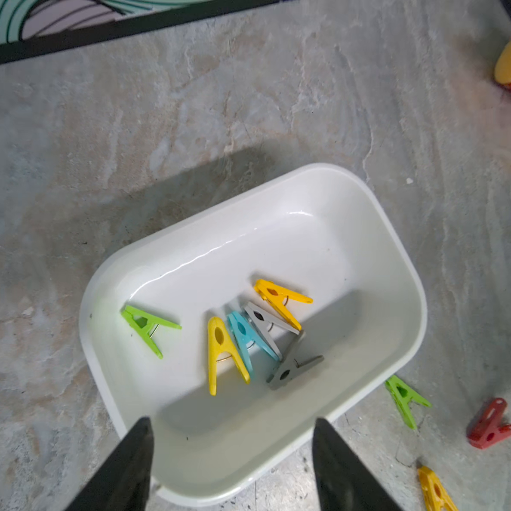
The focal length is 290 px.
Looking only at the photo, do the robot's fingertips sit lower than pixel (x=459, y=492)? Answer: No.
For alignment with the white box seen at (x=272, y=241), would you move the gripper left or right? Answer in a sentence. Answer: To line up with the white box, the gripper must shift right.
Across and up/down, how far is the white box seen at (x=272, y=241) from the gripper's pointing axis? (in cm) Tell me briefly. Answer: Go 4 centimeters right and 2 centimeters down.
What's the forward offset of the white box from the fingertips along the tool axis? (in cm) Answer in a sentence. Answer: The forward distance from the fingertips along the approach axis to the white box is 20 centimeters.
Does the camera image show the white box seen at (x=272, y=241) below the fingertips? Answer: No.
